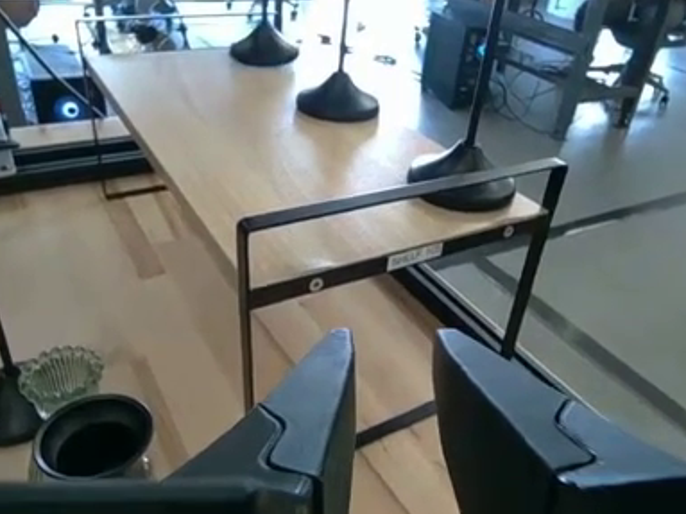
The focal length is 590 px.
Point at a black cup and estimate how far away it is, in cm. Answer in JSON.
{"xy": [92, 441], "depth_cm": 17.7}
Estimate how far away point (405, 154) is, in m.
0.412
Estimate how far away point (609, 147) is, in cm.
323.7
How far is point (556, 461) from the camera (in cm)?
6.2
